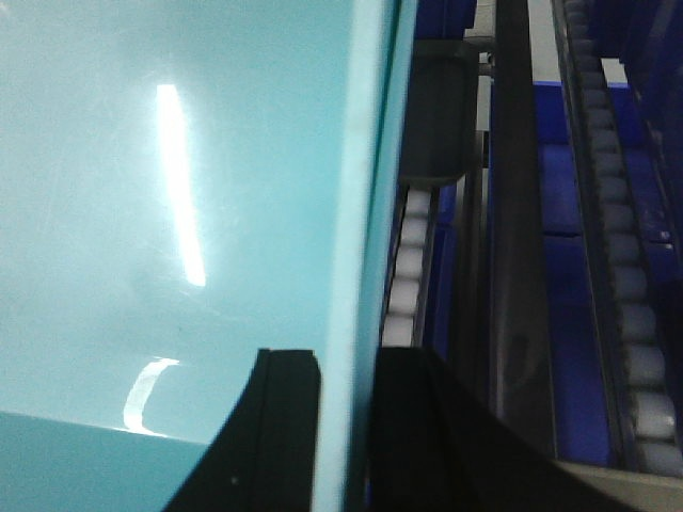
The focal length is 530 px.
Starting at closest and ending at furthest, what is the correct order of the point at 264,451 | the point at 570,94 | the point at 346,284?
the point at 264,451
the point at 346,284
the point at 570,94

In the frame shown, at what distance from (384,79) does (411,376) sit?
0.066m

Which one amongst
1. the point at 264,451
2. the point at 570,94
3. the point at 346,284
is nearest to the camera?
the point at 264,451

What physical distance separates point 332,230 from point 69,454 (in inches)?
5.20

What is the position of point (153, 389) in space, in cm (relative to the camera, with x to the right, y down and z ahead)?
(-7.1, 5.8, 20.2)

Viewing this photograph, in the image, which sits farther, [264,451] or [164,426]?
[164,426]

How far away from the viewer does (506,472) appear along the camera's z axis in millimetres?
70

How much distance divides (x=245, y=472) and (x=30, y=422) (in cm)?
17.9

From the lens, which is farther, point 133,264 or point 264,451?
point 133,264

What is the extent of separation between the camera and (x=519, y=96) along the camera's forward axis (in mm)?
507

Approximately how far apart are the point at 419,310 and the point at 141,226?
10.48 inches

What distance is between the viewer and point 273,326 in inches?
7.64

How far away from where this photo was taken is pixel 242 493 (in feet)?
0.230

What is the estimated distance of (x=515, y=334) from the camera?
0.350 meters

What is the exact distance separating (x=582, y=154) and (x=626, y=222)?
10.1 centimetres

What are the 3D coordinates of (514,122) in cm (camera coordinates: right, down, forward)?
(15.8, -10.6, 48.4)

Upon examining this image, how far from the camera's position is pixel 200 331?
194 mm

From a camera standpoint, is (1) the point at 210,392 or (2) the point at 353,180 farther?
(1) the point at 210,392

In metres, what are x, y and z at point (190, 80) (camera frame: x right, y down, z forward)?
(-0.058, -0.060, 0.203)

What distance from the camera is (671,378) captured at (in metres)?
0.358

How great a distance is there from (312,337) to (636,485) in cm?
21.0

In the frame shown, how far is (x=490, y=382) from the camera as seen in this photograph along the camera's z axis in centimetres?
33.7

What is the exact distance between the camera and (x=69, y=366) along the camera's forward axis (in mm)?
208
